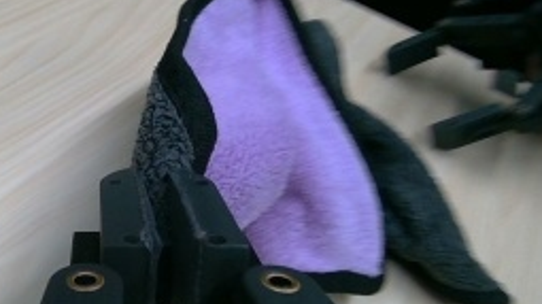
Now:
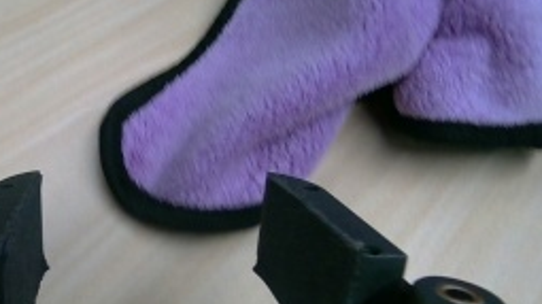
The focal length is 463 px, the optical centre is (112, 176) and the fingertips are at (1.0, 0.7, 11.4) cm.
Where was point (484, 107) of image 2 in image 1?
[303, 257]
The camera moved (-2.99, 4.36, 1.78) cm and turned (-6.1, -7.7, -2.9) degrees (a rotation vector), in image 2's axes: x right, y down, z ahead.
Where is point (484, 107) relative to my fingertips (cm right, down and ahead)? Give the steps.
In image 1: (303, 257)
Lens distortion: small
Corrected for the turn = (303, 257) rotated by (6.1, 7.7, 2.9) degrees = (374, 222)
Disparity in y = 222 - 107 = 115 px
Pixels from centre = 222 - 176 = 46 px
Depth = (focal length · move down - pixels from centre · move ahead) / disparity = (463 · 4.36 - 46 · 1.78) / 115 = (2018.68 - 81.88) / 115 = 1936.8 / 115 = 16.8 cm
Right of the camera = (x - centre x) · depth / focal length = (484 - 112) · 16.8 / 463 = 13.5 cm
Down from the camera = (y - centre y) · depth / focal length = (107 - 176) · 16.8 / 463 = -2.5 cm
Offset = (right, down, depth) - fingertips = (13.5, -2.5, 16.8) - (1.0, 0.7, 11.4) = (12.5, -3.2, 5.4) cm
Between the fingers? no
